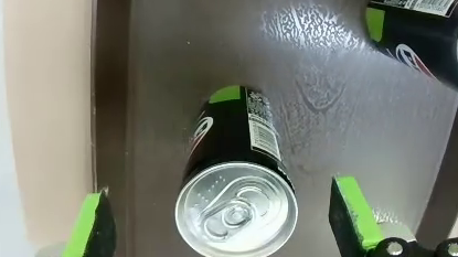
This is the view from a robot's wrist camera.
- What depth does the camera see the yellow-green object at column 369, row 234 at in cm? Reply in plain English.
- The camera is separated from the yellow-green object at column 369, row 234 by 11.2 cm.
